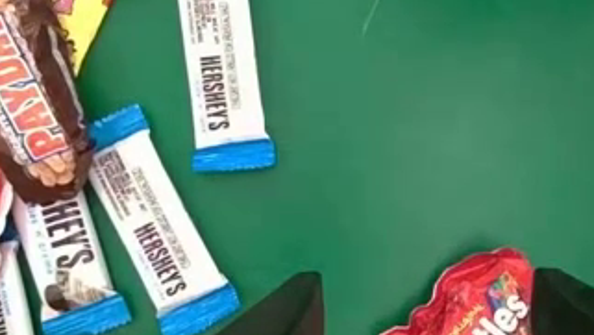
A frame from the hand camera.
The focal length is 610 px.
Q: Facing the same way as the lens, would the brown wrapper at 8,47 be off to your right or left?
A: left
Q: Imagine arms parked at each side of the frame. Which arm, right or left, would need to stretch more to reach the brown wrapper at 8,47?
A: right
